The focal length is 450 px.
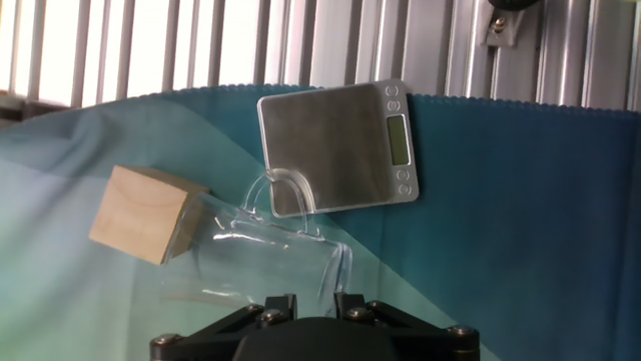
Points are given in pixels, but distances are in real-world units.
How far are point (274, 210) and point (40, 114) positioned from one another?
0.22 meters

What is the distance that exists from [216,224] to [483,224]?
23.2 cm

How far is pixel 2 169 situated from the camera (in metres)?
0.40

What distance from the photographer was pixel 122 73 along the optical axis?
1.325ft

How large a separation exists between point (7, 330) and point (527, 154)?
48.6cm

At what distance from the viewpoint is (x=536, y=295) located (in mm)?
392

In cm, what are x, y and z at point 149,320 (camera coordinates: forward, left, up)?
(40.1, 15.3, -12.7)

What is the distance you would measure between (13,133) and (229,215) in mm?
187

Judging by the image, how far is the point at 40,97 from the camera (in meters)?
0.41

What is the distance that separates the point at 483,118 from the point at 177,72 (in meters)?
0.27

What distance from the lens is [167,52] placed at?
1.321 feet

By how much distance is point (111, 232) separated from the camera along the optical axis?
34.4cm

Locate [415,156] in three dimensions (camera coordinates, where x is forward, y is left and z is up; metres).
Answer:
(0.394, -0.080, 0.017)

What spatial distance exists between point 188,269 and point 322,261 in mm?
118

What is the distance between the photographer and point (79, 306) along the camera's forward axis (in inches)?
15.91

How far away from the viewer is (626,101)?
15.41 inches

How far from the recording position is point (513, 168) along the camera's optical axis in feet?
1.29

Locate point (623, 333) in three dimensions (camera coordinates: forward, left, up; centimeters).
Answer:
(39.1, -25.9, -13.5)
